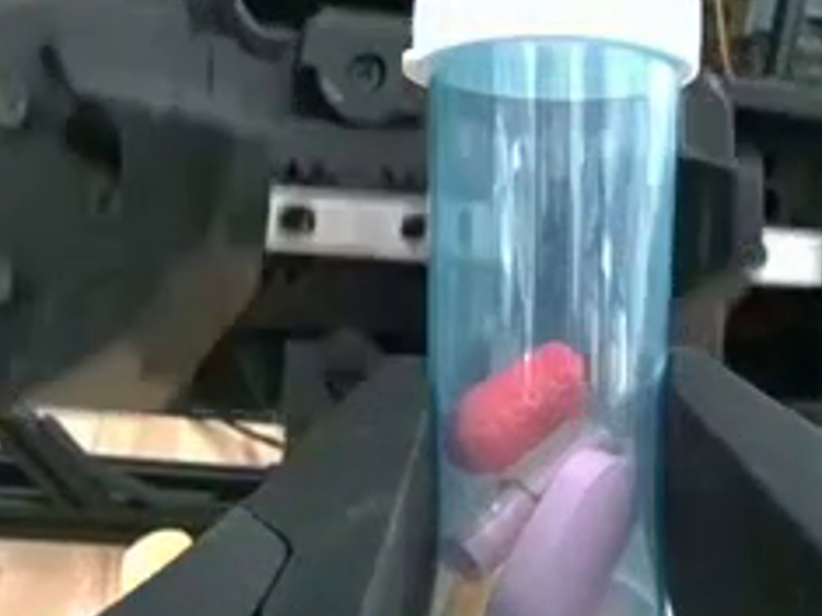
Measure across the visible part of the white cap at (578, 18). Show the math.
Real size ≈ 2.4 cm
Endpoints: (413, 21), (700, 17)
Size in pixels = √((700 − 413)² + (21 − 17)²) = 287 px
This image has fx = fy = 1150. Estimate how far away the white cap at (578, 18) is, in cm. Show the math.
Depth = focal length × real size / size in pixels = 1150 × 2.4 / 287 = 9.6 cm
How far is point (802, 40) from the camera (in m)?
5.009
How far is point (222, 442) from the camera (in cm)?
76.1
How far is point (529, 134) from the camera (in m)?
0.092
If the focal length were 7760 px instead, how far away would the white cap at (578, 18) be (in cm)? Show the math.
Depth = focal length × real size / size in pixels = 7760 × 2.4 / 287 = 64.9 cm
